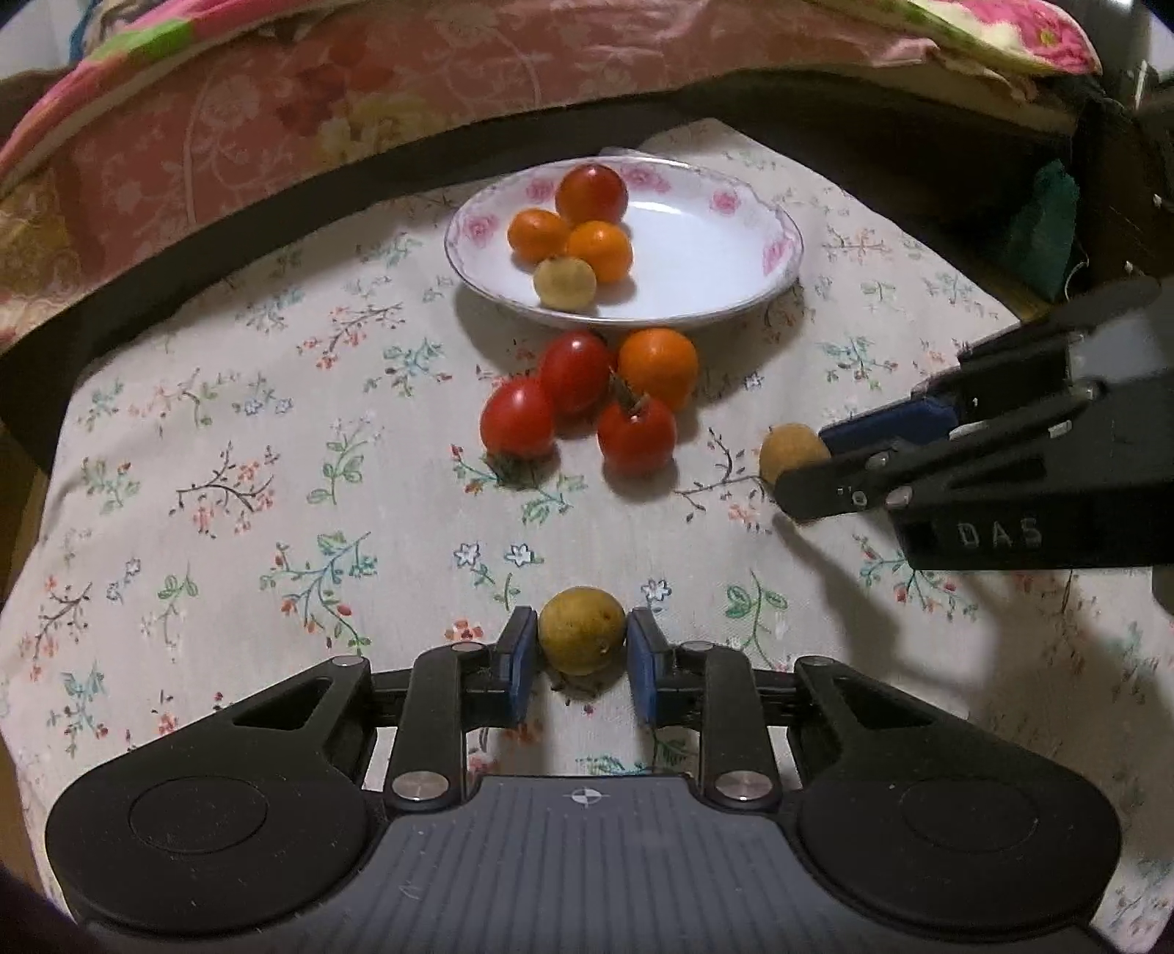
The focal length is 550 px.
(1) Ranking the objects by how close they appear to the image's bottom edge, closest first, does the orange near (601, 243) rank above the tomato near (519, 415)?
Solution: no
(2) If a horizontal line swept down the image from its top edge, which would it touch first, the tomato near (519, 415) or the orange near (601, 243)?
Solution: the orange
(3) Sorting the image centre and the floral cloth near (275, 492) by x ascending, which comes first, the object or the centre?
Solution: the object
